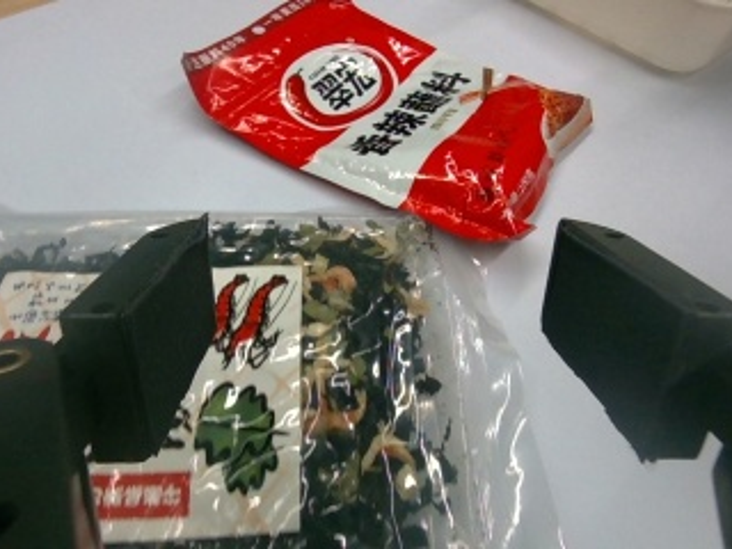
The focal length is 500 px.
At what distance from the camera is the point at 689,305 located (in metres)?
0.074

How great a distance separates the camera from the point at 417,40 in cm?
34.7

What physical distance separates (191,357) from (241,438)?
7.8cm

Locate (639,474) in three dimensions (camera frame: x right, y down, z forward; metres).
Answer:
(0.103, 0.075, 0.189)

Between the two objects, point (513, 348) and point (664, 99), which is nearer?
point (513, 348)

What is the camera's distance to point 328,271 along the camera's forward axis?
205 mm

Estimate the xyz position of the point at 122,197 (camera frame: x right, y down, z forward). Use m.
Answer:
(-0.124, -0.039, 0.248)

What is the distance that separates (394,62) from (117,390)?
0.308 m

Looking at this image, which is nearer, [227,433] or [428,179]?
[227,433]

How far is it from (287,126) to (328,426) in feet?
0.596

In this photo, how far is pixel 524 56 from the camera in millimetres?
351

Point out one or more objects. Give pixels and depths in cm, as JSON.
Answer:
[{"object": "red seasoning sachet", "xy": [392, 104], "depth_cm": 30.4}]

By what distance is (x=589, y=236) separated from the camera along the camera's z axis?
0.315 feet

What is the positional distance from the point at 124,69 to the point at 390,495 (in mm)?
301

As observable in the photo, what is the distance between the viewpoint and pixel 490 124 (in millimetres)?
271

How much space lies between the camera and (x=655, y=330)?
0.257ft

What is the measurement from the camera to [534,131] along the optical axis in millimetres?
260

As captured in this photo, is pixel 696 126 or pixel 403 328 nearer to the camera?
pixel 403 328
